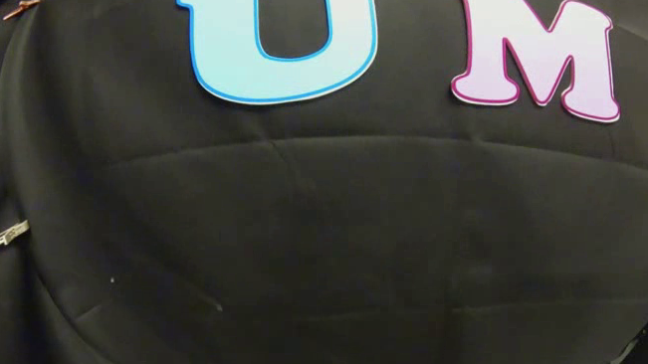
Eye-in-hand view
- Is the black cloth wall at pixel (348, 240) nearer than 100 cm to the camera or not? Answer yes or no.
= yes
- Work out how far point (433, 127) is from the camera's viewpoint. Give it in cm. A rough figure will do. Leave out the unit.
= 47
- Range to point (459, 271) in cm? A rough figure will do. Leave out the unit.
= 52
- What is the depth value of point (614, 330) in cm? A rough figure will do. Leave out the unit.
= 54
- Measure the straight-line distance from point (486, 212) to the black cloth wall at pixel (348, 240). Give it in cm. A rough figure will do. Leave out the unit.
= 24
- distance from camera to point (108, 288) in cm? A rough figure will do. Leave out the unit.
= 57
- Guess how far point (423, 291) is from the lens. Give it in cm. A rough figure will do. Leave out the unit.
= 54
